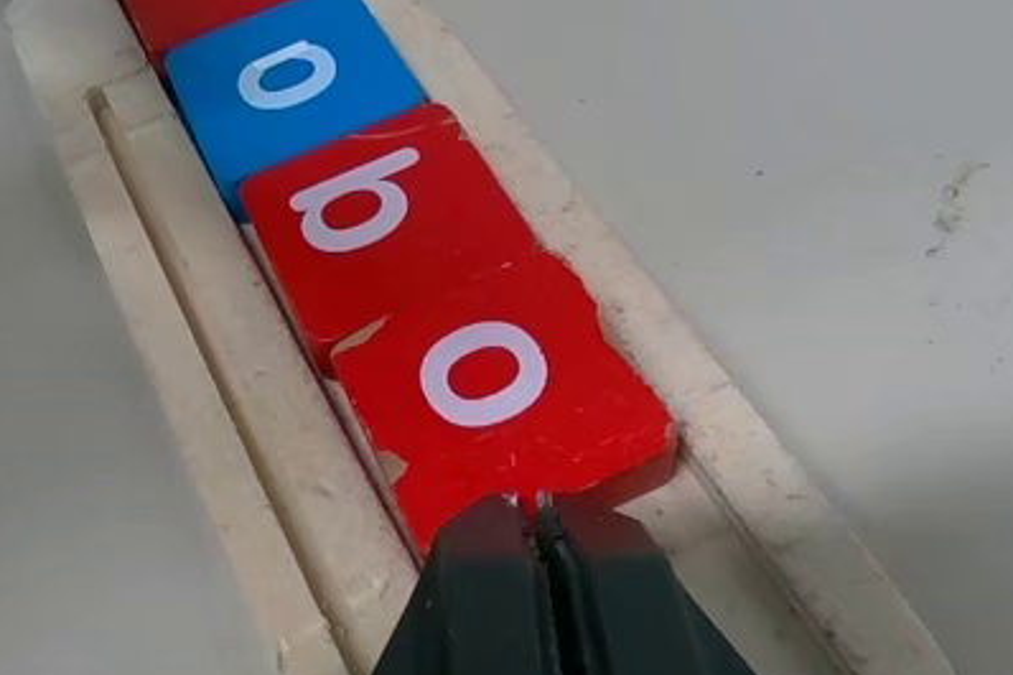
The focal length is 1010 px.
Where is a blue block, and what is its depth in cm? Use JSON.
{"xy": [291, 80], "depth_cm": 14.0}
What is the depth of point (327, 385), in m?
0.123
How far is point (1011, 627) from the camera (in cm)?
9.9
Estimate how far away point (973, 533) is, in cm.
10.5
